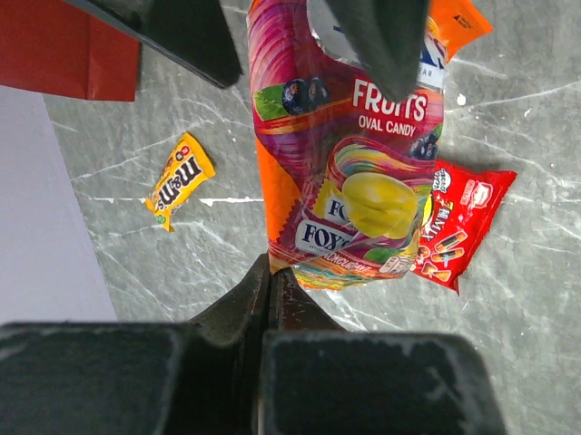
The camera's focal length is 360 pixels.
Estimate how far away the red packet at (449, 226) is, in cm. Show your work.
Physical size ~ 9.9 cm
Edges: (426, 278), (474, 172)
Apparent size = sqrt((474 - 426)**2 + (278 - 172)**2) = 116 px
Distance from the camera = focal length * physical size / apparent size = 360 * 9.9 / 116 = 30.7 cm
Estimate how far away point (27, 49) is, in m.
0.305
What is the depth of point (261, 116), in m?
0.119
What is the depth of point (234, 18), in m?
0.341
